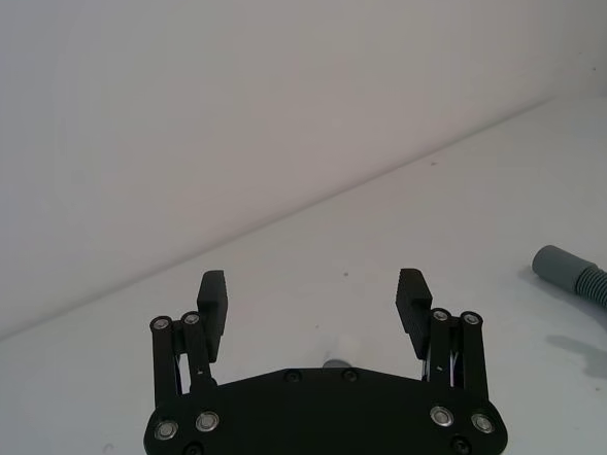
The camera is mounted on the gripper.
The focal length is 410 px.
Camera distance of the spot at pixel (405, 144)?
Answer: I'd say 0.648 metres.
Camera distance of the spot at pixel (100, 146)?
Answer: I'd say 0.407 metres.
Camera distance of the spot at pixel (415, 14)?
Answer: I'd say 0.554 metres.
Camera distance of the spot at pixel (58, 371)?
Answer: I'd say 0.395 metres.
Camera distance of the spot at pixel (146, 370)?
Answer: I'd say 0.383 metres.
